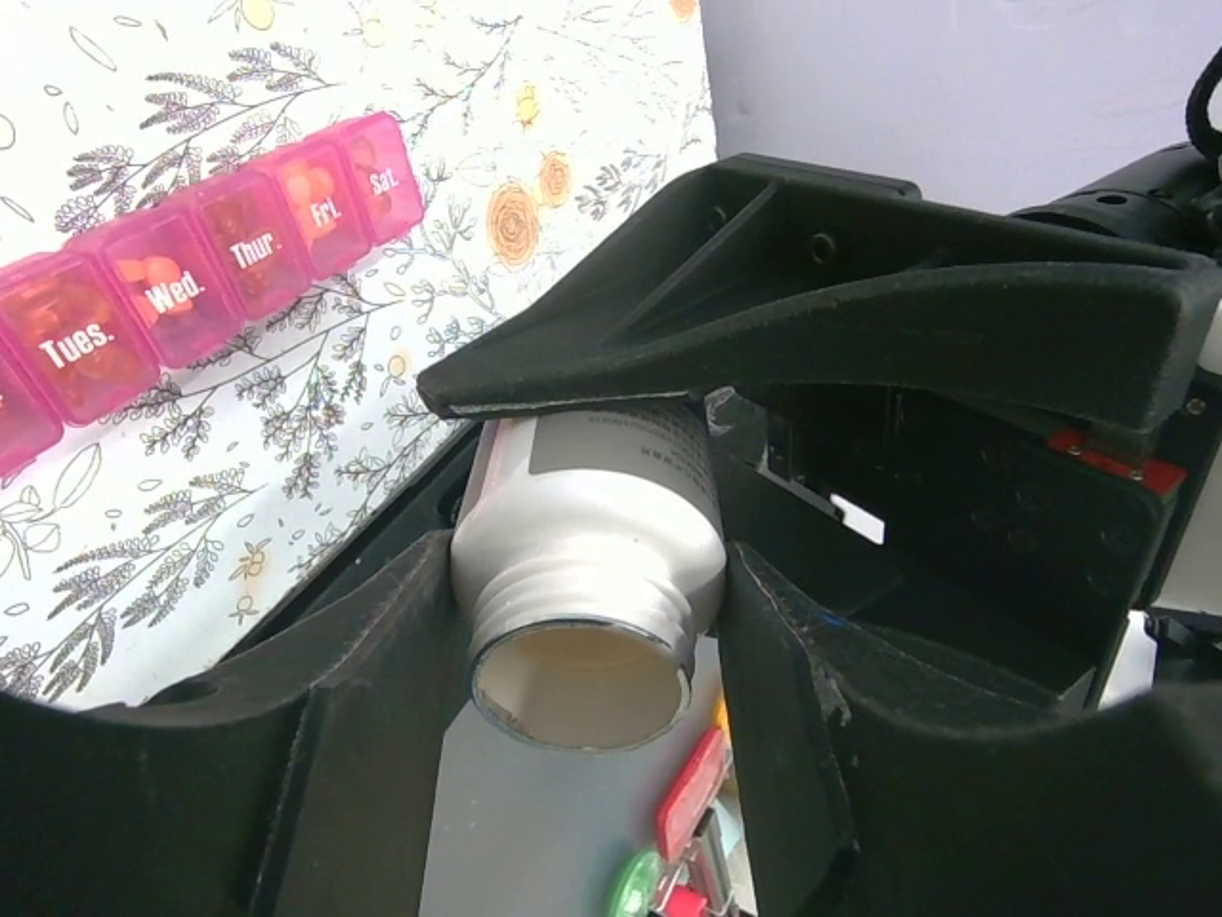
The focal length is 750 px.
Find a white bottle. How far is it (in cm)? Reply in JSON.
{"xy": [587, 554], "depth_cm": 11.7}
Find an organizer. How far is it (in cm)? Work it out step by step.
Position in the image: (149, 291)
Edge pixels: (147, 211), (225, 342)
Size in the image = sqrt((225 - 147)**2 + (342 - 211)**2) = 152 px
True size ~ 4.0 cm
Distance from the camera = focal length * true size / size in the image = 750 * 4.0 / 152 = 19.7 cm
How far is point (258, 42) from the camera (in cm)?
23.5
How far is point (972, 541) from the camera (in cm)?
14.9
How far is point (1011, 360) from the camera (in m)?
0.108
